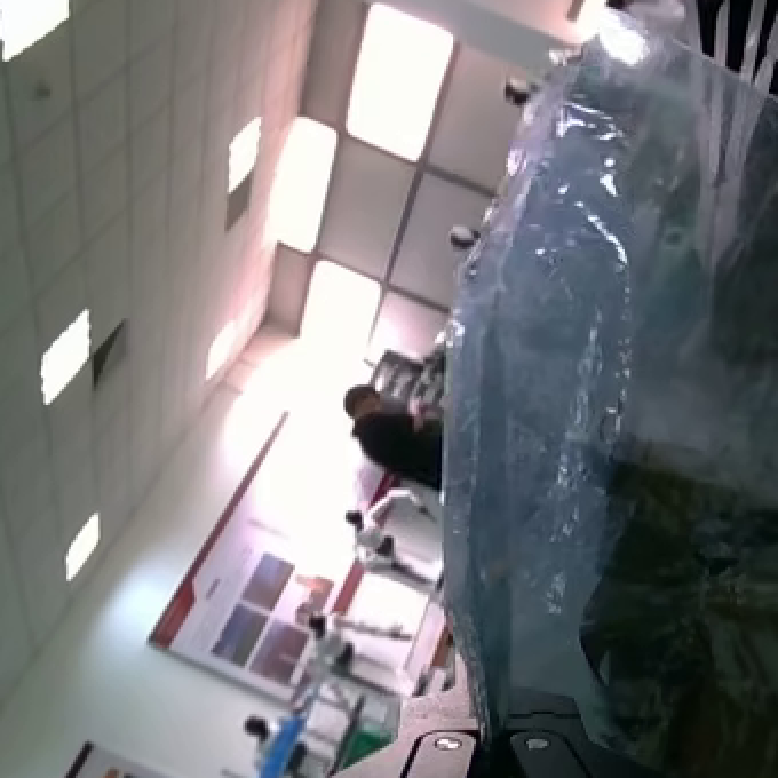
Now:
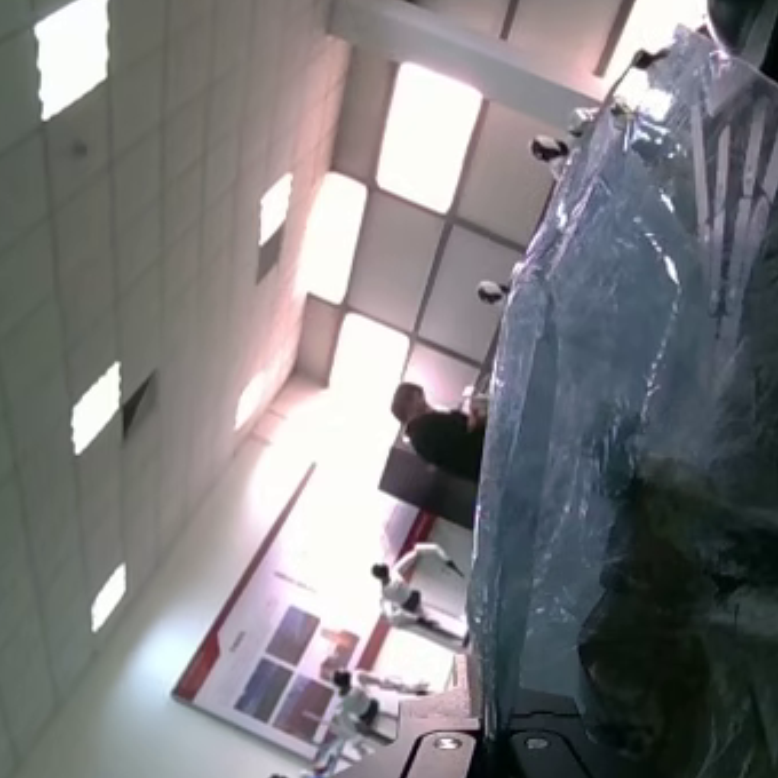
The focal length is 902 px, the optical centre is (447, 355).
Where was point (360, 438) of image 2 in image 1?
[331, 385]
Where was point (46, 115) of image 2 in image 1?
[7, 56]
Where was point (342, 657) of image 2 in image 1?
[316, 602]
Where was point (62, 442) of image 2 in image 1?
[32, 392]
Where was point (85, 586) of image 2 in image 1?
[59, 535]
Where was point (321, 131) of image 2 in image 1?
[290, 75]
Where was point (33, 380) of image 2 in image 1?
[0, 329]
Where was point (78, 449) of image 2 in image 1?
[48, 399]
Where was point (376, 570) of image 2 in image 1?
[349, 517]
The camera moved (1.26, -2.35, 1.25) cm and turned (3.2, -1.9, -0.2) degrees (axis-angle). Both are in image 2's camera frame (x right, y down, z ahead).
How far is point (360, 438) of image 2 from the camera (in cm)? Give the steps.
In image 1: (331, 385)
Lens distortion: small
Corrected for the turn = (331, 385) rotated by (-3.2, 1.9, 0.2) degrees = (361, 435)
Parallax in y = 435 - 438 = -3 px, too small to triangulate
Estimated depth ~ 950.1 cm
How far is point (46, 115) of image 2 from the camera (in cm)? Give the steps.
In image 1: (7, 56)
Lens distortion: small
Corrected for the turn = (7, 56) rotated by (-3.2, 1.9, 0.2) degrees = (51, 114)
Parallax in x = 51 - 46 = 5 px, too small to triangulate
Estimated depth ~ 451.9 cm
